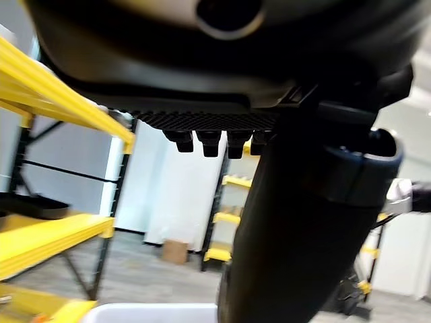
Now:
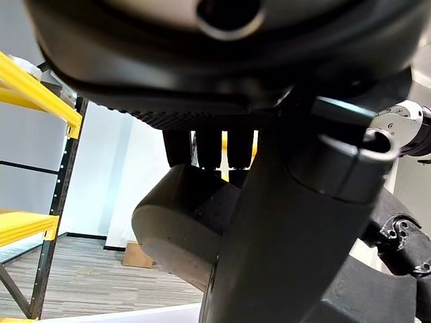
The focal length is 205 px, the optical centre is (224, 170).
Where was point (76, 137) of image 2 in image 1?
[131, 153]
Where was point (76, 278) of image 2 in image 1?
[122, 269]
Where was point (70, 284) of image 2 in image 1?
[117, 273]
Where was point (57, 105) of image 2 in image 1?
[117, 129]
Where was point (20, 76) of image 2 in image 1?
[94, 112]
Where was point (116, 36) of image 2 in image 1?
on the gripper
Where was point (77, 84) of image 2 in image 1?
on the gripper
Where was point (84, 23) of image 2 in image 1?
on the gripper
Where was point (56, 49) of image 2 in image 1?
on the gripper
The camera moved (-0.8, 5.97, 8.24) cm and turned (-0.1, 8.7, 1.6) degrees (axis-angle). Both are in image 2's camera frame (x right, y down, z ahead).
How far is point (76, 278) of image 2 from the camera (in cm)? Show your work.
In image 1: (122, 269)
Lens distortion: small
Without the rotation = (122, 269) rotated by (0.1, -8.7, -1.6) degrees = (83, 281)
Disparity in x = 83 − 76 = 7 px, too small to triangulate
Depth by eye ≈ 133.3 cm
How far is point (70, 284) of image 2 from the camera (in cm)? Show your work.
In image 1: (117, 273)
Lens distortion: small
Without the rotation = (117, 273) rotated by (0.1, -8.7, -1.6) degrees = (77, 286)
Disparity in x = 77 − 70 = 7 px, too small to triangulate
Depth by eye ≈ 125.4 cm
